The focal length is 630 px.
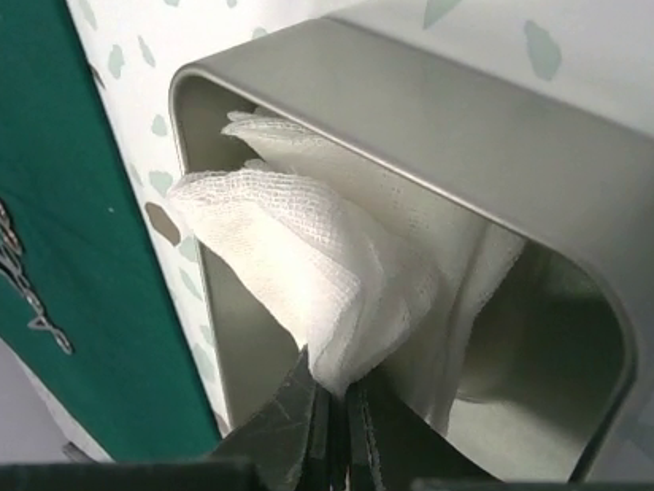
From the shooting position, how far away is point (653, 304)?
0.222 feet

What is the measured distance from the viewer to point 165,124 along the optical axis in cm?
18.6

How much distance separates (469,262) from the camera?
109 millimetres

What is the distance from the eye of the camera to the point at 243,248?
11.8 cm

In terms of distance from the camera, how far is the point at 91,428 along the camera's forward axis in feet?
1.93

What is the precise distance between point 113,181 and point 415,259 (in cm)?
15.6

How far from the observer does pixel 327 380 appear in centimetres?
11.1

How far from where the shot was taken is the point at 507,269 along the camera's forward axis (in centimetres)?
10.8

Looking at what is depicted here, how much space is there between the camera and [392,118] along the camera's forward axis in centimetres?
8.7

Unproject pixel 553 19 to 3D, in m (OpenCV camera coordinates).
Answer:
(0.031, -0.031, 0.087)

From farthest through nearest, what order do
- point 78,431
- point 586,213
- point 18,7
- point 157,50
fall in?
point 78,431 > point 18,7 > point 157,50 > point 586,213

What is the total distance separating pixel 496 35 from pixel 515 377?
2.60 inches

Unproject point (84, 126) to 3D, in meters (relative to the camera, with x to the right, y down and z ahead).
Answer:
(-0.087, -0.042, 0.229)

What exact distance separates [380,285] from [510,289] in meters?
0.03

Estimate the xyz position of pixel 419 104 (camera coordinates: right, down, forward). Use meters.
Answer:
(0.013, -0.020, 0.091)

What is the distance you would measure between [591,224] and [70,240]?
295 mm

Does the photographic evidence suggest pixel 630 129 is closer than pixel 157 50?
Yes

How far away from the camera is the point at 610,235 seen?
6.8 cm

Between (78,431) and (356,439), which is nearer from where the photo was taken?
(356,439)

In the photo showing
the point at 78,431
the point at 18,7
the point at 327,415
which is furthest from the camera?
the point at 78,431

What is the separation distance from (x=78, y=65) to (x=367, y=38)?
134 millimetres

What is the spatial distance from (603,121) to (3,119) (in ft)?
0.95
